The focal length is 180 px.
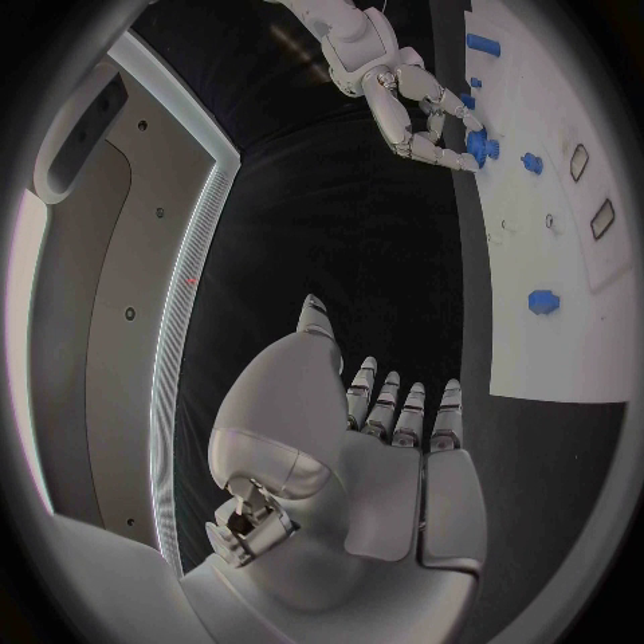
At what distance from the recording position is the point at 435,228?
578mm

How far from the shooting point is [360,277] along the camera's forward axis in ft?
2.183

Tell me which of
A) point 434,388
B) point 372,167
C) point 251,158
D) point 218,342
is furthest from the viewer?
point 251,158

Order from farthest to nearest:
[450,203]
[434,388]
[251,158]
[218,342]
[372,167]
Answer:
[251,158], [218,342], [372,167], [450,203], [434,388]

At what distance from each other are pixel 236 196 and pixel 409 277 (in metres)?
1.449

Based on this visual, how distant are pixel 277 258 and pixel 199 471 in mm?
1142

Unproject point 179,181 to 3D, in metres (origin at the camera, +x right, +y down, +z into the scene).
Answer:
(-1.224, -0.938, 1.038)

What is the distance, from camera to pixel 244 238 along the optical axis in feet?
3.469

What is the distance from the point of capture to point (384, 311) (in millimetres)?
599

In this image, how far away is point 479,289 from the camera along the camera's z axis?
0.224 m

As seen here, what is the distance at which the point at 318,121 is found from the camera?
106.9cm

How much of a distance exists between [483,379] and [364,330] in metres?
0.431

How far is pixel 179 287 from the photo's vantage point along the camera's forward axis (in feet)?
3.682

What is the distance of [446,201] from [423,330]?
17.71 inches

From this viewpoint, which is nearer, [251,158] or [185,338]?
[185,338]

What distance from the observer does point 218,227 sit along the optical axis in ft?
4.252

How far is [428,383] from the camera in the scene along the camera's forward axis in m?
0.490

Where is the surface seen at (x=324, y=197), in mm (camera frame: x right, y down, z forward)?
(-11, -506, 843)

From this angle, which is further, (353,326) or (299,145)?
(299,145)

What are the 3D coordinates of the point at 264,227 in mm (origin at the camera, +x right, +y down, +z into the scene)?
(-363, -452, 989)

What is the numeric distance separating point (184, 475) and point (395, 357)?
1495mm

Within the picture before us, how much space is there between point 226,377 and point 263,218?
783 millimetres

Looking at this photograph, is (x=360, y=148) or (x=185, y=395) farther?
(x=185, y=395)
